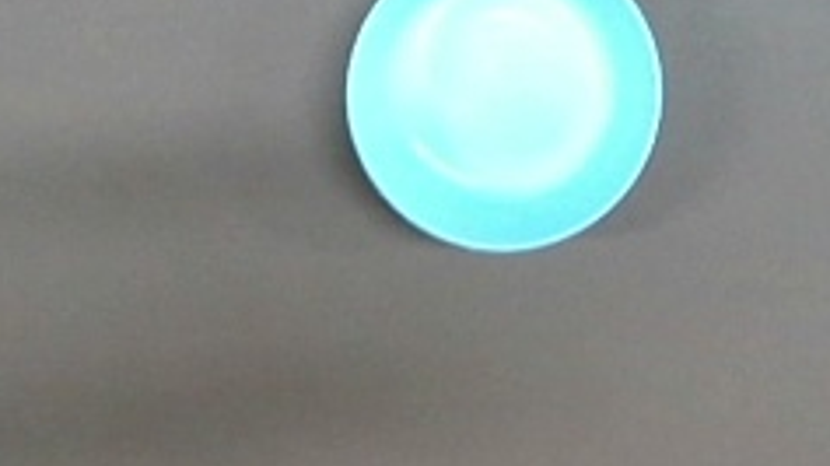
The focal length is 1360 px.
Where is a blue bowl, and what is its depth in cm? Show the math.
Pixel: (506, 99)
Edge pixels: (344, 96), (663, 96)
Size in pixels = 663 − 344 = 319 px
Actual size ≈ 12.7 cm
Distance = focal length × actual size ÷ size in pixels = 1360 × 12.7 ÷ 319 = 54.1 cm
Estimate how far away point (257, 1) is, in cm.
56.0
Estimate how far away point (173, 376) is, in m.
0.596
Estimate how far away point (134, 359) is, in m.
0.595
